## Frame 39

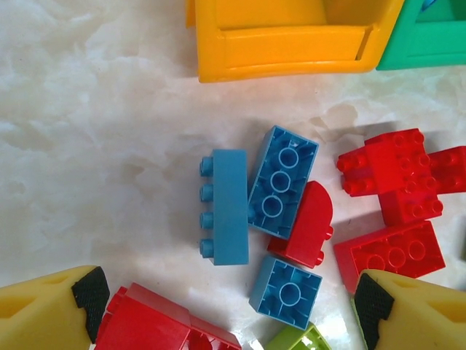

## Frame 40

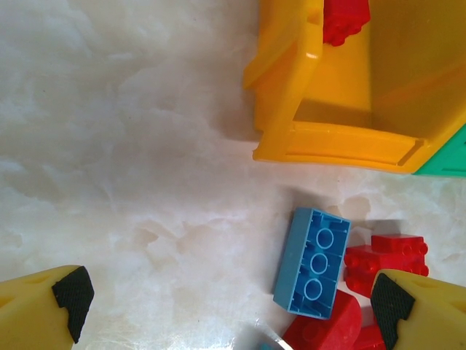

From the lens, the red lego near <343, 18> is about 18.4 cm away.
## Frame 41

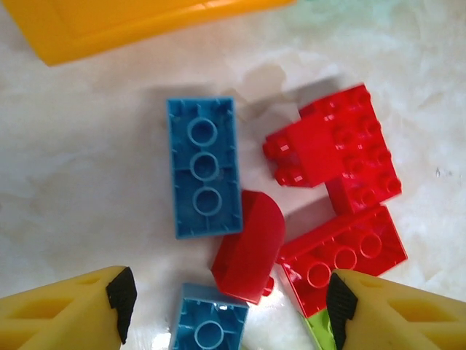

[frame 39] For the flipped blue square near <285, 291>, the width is 3.6 cm.
